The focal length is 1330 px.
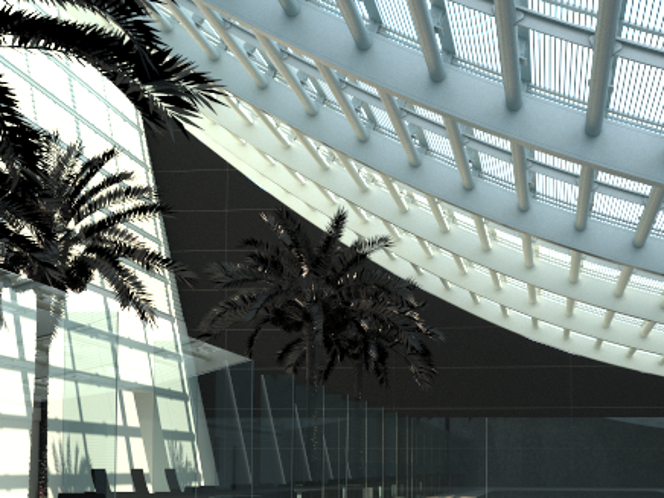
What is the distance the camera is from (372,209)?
28.0m

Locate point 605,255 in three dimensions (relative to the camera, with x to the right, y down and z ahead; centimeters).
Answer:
(435, 10, 2107)

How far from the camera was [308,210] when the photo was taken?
40854 millimetres

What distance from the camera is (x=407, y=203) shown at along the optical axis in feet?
91.7

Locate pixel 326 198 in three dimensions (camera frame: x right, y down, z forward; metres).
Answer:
(-0.12, -1.23, 33.79)

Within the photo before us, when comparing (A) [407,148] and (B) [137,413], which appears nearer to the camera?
(B) [137,413]

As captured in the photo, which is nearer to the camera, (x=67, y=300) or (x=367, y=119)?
(x=67, y=300)

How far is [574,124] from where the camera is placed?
15333mm

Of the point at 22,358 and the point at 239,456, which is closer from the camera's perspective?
the point at 22,358

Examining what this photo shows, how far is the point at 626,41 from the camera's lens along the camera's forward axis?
12.3 metres

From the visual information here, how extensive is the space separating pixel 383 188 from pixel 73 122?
10134mm

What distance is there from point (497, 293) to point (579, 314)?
6.98 feet

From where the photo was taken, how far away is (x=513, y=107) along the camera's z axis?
50.3ft

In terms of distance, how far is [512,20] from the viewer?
12.5 meters

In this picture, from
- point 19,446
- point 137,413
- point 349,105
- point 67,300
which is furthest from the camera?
point 349,105

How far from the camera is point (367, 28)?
629 inches

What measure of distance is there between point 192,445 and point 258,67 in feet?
28.1

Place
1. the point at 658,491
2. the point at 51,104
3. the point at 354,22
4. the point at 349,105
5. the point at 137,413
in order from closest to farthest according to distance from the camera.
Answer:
the point at 137,413
the point at 354,22
the point at 349,105
the point at 51,104
the point at 658,491

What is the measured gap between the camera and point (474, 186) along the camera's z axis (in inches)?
848

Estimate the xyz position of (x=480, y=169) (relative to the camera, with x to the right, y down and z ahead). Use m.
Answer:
(2.41, -1.26, 21.69)

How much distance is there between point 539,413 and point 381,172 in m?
19.1

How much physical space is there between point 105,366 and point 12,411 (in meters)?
2.14

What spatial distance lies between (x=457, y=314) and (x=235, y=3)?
979 inches
